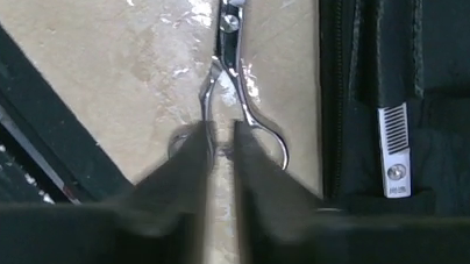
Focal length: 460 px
Hey, is the scissors at (227, 62) within 3 cm of your fingertips right now?
No.
